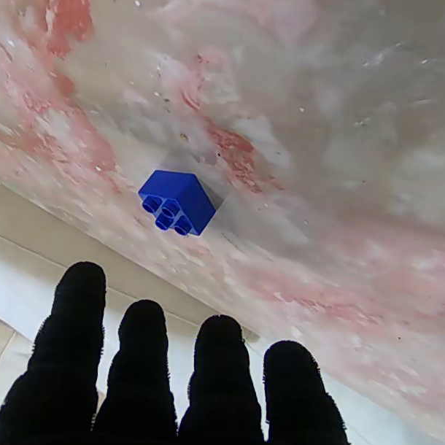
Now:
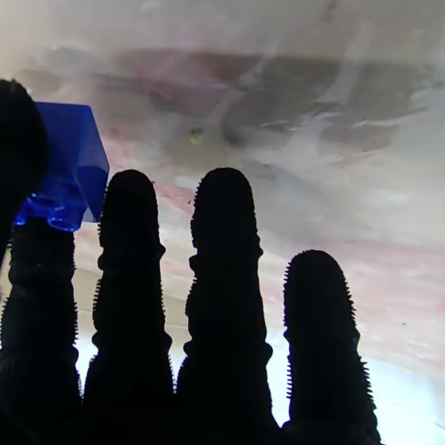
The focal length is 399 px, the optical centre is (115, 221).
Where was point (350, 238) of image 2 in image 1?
[375, 210]
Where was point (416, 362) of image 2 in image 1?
[397, 400]
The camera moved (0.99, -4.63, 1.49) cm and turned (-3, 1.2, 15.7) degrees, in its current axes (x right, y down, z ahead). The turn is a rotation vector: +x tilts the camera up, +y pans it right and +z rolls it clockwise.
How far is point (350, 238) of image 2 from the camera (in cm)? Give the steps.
In image 1: (375, 210)
Lens distortion: small
With the camera's turn undone = (375, 210) rotated by (3, -1.2, -15.7) degrees = (350, 121)
Shift in y = 121 − 238 = -117 px
Pixels from centre = 121 − 221 = -100 px
Depth = (focal length × move down − pixels from centre × move ahead) / shift = (399 × (-4.63) − (-100) × 1.49) / (-117) = (-1847.37 − (-149)) / (-117) = -1698.37 / (-117) = 14.5 cm
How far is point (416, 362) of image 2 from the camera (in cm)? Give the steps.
In image 1: (397, 400)
Lens distortion: small
With the camera's turn undone = (397, 400) rotated by (3, -1.2, -15.7) degrees = (414, 295)
Shift in y = 295 − 362 = -67 px
Pixels from centre = 295 − 221 = 74 px
Depth = (focal length × move down − pixels from centre × move ahead) / shift = (399 × (-4.63) − 74 × 1.49) / (-67) = (-1847.37 − 110.26) / (-67) = -1957.63 / (-67) = 29.2 cm
